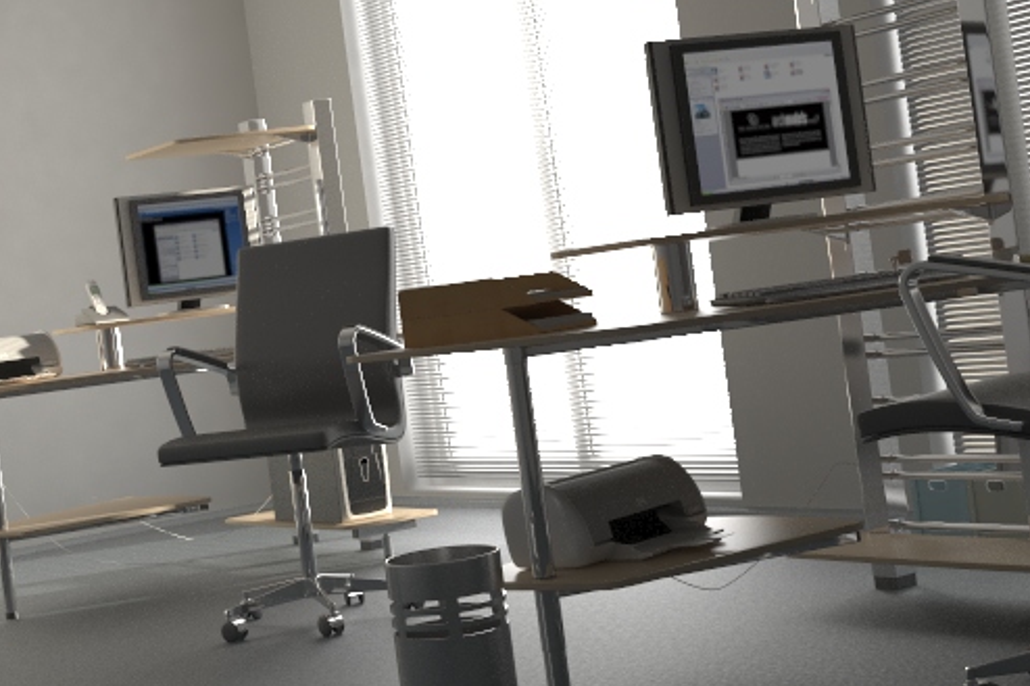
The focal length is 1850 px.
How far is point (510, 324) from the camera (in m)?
3.600
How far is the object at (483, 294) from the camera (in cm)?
363.1
